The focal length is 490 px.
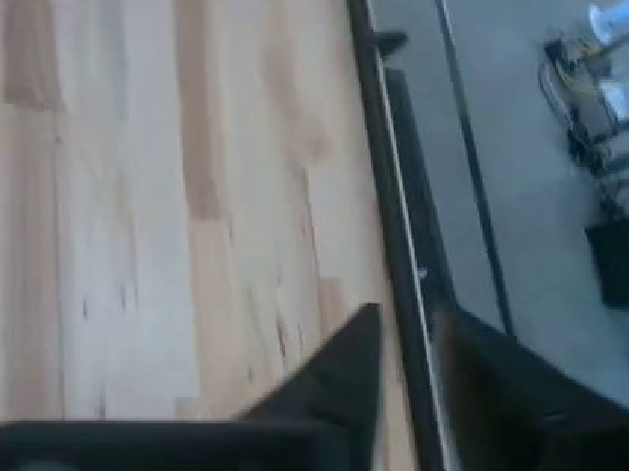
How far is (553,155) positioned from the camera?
260.4 cm

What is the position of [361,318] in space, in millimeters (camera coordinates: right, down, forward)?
(9, 16, 95)

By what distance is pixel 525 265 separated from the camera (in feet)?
7.188

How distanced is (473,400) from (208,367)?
368 mm

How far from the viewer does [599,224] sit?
8.249ft

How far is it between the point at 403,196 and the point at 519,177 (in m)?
2.016

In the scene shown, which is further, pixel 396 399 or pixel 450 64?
pixel 450 64

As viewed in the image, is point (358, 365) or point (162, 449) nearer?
point (162, 449)

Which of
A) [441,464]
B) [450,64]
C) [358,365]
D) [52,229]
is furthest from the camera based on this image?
[450,64]

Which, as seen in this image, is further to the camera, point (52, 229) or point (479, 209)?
point (479, 209)

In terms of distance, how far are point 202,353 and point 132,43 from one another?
0.279 meters

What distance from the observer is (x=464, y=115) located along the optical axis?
2.226 metres

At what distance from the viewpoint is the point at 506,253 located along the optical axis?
213.3 cm

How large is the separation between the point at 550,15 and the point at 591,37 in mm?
532

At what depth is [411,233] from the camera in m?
0.568

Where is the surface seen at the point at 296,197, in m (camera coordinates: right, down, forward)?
(-0.017, -0.039, 0.508)

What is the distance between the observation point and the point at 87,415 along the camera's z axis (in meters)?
0.361

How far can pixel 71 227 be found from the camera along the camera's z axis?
0.386 metres

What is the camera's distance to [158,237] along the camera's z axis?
1.376ft

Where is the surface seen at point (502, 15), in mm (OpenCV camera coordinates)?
(1066, -1246, 2682)

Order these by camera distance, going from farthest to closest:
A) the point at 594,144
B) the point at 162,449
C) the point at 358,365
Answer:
the point at 594,144 > the point at 358,365 > the point at 162,449

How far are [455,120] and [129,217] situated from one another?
2008 millimetres

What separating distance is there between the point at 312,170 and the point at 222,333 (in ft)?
0.651
